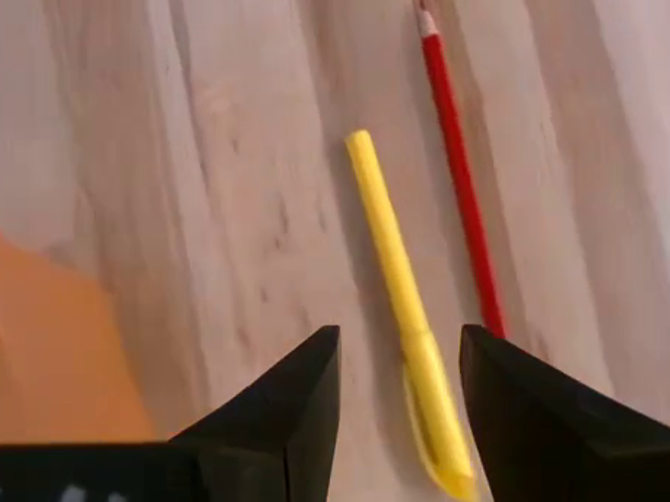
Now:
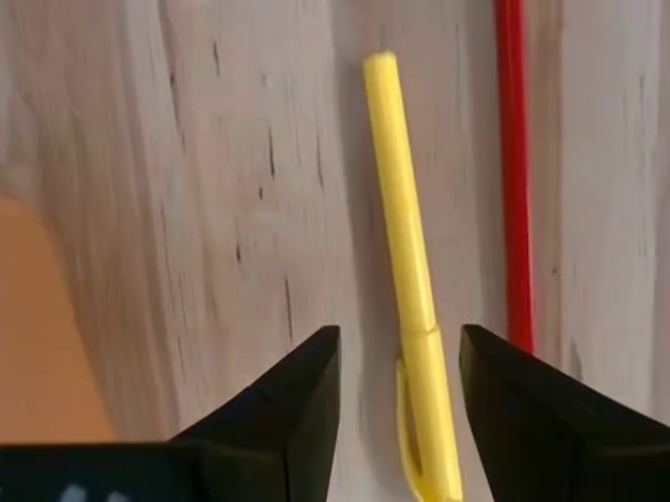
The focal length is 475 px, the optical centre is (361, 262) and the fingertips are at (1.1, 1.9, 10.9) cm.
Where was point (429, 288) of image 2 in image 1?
[419, 297]
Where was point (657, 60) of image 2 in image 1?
[549, 113]
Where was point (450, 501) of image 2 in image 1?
[466, 481]
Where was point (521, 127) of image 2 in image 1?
[466, 172]
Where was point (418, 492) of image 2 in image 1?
[439, 480]
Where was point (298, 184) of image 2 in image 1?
[306, 234]
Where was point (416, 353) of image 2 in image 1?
[415, 351]
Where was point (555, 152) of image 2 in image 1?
[494, 187]
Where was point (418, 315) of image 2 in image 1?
[413, 319]
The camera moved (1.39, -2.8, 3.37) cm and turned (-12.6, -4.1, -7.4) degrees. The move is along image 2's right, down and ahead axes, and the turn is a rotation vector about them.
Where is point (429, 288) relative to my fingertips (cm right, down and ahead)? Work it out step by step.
In image 1: (419, 297)
Lens distortion: small
Without the rotation = (419, 297) rotated by (12.6, 4.1, 7.4) degrees = (456, 202)
Disparity in y = 202 - 288 = -86 px
Pixels from centre = 202 - 262 = -60 px
Depth = (focal length * move down - pixels from centre * move ahead) / disparity = (475 * (-2.8) - (-60) * 3.37) / (-86) = (-1330 - (-202.2)) / (-86) = -1127.8 / (-86) = 13.1 cm
Right of the camera = (x - centre x) * depth / focal length = (429 - 361) * 13.1 / 475 = 1.9 cm
Down from the camera = (y - centre y) * depth / focal length = (288 - 262) * 13.1 / 475 = 0.7 cm
Offset = (right, down, depth) - fingertips = (1.9, 0.7, 13.1) - (1.1, 1.9, 10.9) = (0.8, -1.2, 2.2) cm
Between the fingers? no
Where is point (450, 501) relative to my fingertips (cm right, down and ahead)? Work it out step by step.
In image 1: (466, 481)
Lens distortion: small
Without the rotation = (466, 481) rotated by (12.6, 4.1, 7.4) degrees = (472, 380)
Disparity in y = 380 - 501 = -121 px
Pixels from centre = 380 - 262 = 118 px
Depth = (focal length * move down - pixels from centre * move ahead) / disparity = (475 * (-2.8) - 118 * 3.37) / (-121) = (-1330 - 397.66) / (-121) = -1727.66 / (-121) = 14.3 cm
Right of the camera = (x - centre x) * depth / focal length = (450 - 361) * 14.3 / 475 = 2.7 cm
Down from the camera = (y - centre y) * depth / focal length = (501 - 262) * 14.3 / 475 = 7.2 cm
Offset = (right, down, depth) - fingertips = (2.7, 7.2, 14.3) - (1.1, 1.9, 10.9) = (1.6, 5.3, 3.4) cm
Between the fingers? no
